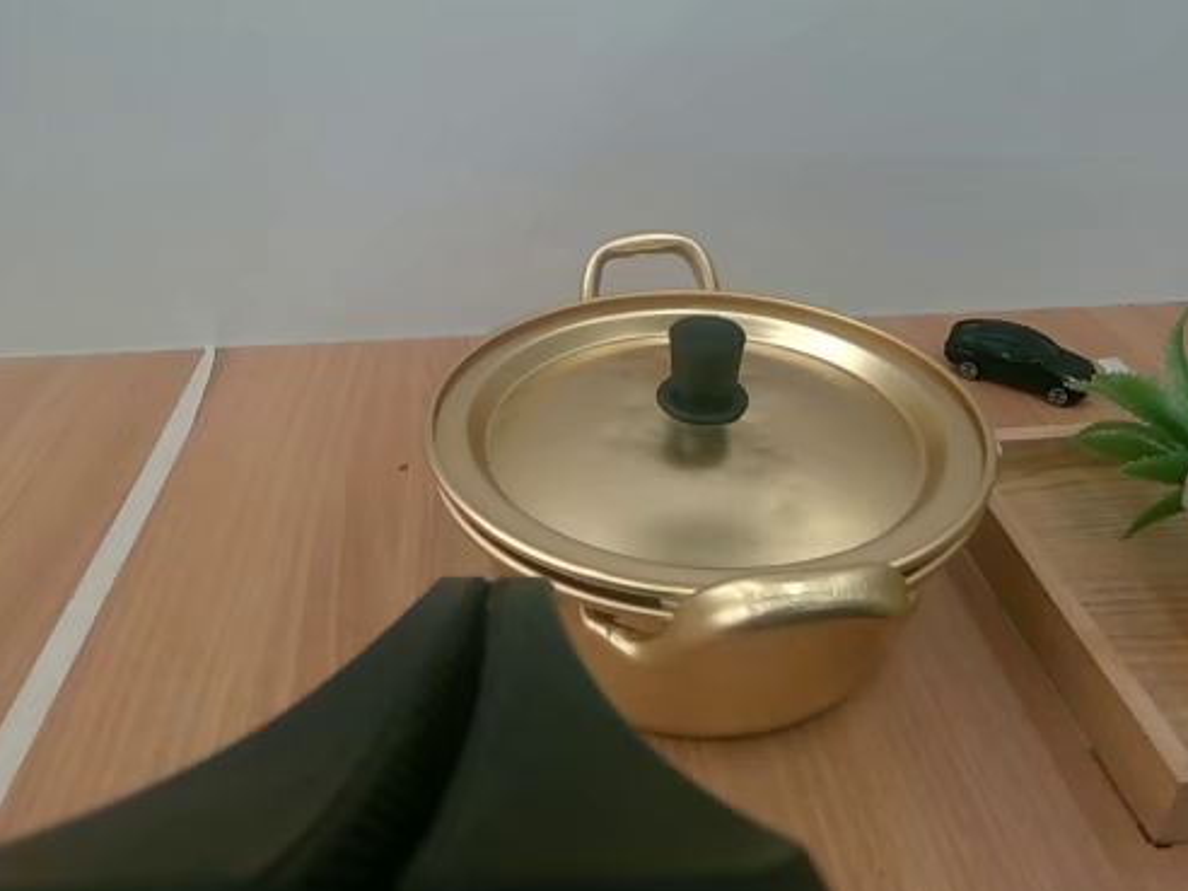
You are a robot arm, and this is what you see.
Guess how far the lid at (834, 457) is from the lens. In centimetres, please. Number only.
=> 27.3
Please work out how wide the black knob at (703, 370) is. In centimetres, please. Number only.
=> 2.1
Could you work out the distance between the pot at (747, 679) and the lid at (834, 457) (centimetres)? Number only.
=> 6.9
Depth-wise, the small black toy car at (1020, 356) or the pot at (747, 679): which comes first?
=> pot
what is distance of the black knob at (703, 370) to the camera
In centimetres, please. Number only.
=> 27.6
